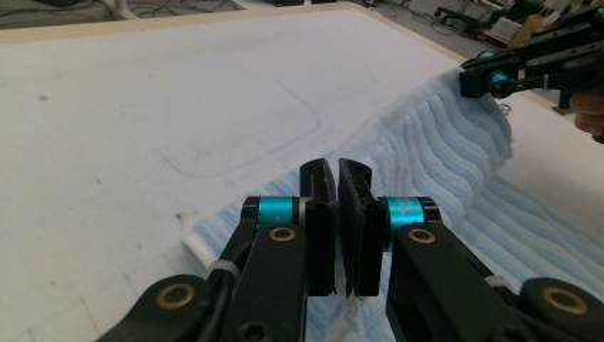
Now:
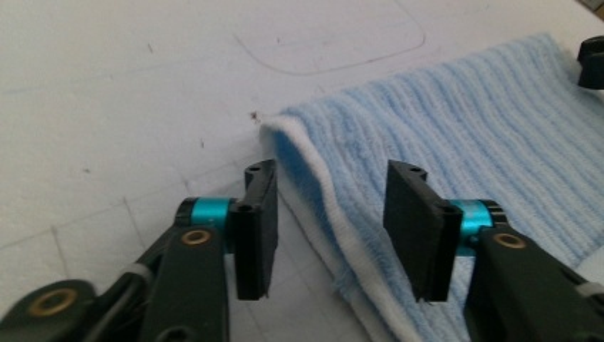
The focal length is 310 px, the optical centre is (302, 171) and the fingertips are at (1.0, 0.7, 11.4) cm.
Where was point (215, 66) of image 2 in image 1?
[148, 183]
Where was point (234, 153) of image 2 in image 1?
[163, 247]
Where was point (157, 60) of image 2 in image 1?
[103, 189]
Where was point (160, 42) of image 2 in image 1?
[105, 174]
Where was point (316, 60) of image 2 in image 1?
[228, 161]
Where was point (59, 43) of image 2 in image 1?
[29, 192]
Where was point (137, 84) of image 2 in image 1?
[89, 211]
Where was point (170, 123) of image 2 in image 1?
[114, 234]
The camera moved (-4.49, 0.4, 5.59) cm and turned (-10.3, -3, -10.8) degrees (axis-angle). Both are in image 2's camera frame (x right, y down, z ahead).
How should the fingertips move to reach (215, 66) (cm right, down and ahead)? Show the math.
In image 1: (148, 183)
Lens distortion: small
With the camera's turn undone = (148, 183) rotated by (10.3, 3, 10.8) degrees = (171, 100)
Parallax in x = 171 - 215 = -44 px
Pixels from centre = 171 - 302 = -131 px
Depth = (focal length · move right - pixels from centre · move ahead) / parallax = (310 · (-4.49) - (-131) · 5.59) / (-44) = (-1391.9 - (-732.29)) / (-44) = -659.61 / (-44) = 15.0 cm
Right of the camera = (x - centre x) · depth / focal length = (215 - 302) · 15.0 / 310 = -4.2 cm
Down from the camera = (y - centre y) · depth / focal length = (66 - 171) · 15.0 / 310 = -5.1 cm
Offset = (right, down, depth) - fingertips = (-4.2, -5.1, 15.0) - (1.0, 0.7, 11.4) = (-5.2, -5.8, 3.6) cm
Would closing now pinch that exact spot? no
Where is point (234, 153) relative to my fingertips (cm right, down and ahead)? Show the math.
In image 1: (163, 247)
Lens distortion: small
With the camera's turn undone = (163, 247) rotated by (10.3, 3, 10.8) degrees = (178, 165)
Parallax in x = 178 - 234 = -56 px
Pixels from centre = 178 - 302 = -124 px
Depth = (focal length · move right - pixels from centre · move ahead) / parallax = (310 · (-4.49) - (-124) · 5.59) / (-56) = (-1391.9 - (-693.16)) / (-56) = -698.74 / (-56) = 12.5 cm
Right of the camera = (x - centre x) · depth / focal length = (234 - 302) · 12.5 / 310 = -2.7 cm
Down from the camera = (y - centre y) · depth / focal length = (153 - 171) · 12.5 / 310 = -0.7 cm
Offset = (right, down, depth) - fingertips = (-2.7, -0.7, 12.5) - (1.0, 0.7, 11.4) = (-3.7, -1.4, 1.1) cm
Would closing now pinch that exact spot? maybe
